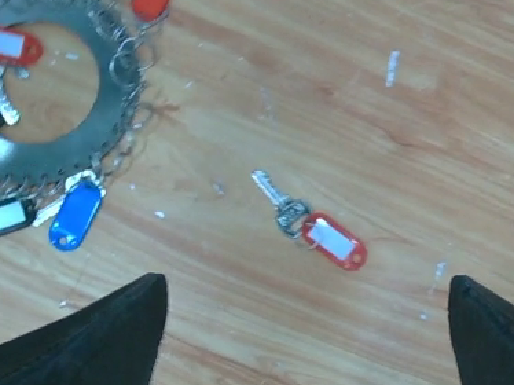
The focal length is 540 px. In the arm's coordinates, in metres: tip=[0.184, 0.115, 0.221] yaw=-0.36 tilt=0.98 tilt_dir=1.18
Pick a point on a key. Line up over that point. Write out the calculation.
Key: at (292, 211)
Spot straight below the gripper: (302, 283)
Error right in the image ≈ -0.008 m
Error up in the image ≈ 0.048 m
Image right, in the arm's axes = (cos(yaw), sin(yaw)) = (cos(-0.36), sin(-0.36)) = (0.936, -0.352)
Image up, in the arm's axes = (-sin(yaw), cos(yaw)) = (0.352, 0.936)
Move = error right * image right + error up * image up = -0.008 * (0.936, -0.352) + 0.048 * (0.352, 0.936) = (0.009, 0.048) m
Target = tip + move = (0.184, 0.115) + (0.009, 0.048) = (0.193, 0.163) m
Length of the move = sqrt(0.009^2 + 0.048^2) = 0.049 m
Already lined up (within 0.02 m)? 0.049 >= 0.02, so no
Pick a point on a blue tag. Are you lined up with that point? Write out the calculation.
Blue tag: at (80, 206)
Spot straight below the gripper: (302, 283)
Error right in the image ≈ -0.147 m
Error up in the image ≈ 0.050 m
Image right, in the arm's axes = (cos(yaw), sin(yaw)) = (cos(-0.36), sin(-0.36)) = (0.936, -0.352)
Image up, in the arm's axes = (-sin(yaw), cos(yaw)) = (0.352, 0.936)
Move = error right * image right + error up * image up = -0.147 * (0.936, -0.352) + 0.050 * (0.352, 0.936) = (-0.120, 0.099) m
Target = tip + move = (0.184, 0.115) + (-0.120, 0.099) = (0.064, 0.214) m
Length of the move = sqrt((-0.120)^2 + 0.099^2) = 0.156 m
Lined up (within 0.02 m)? 0.156 >= 0.02, so no
